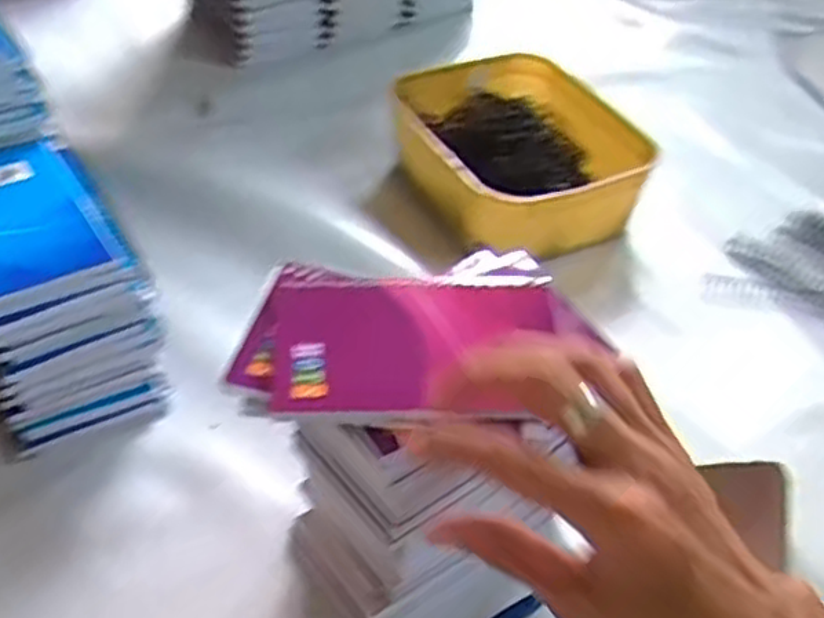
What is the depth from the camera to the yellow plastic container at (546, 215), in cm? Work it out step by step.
Edges: (397, 155), (658, 155)
Physical span parallel to the image plane ≈ 20.6 cm
Span in the image = 658 - 397 = 261 px
Focal length ≈ 860 px
Distance from the camera = focal length · physical span / span in the image = 860 · 20.6 / 261 = 67.9 cm
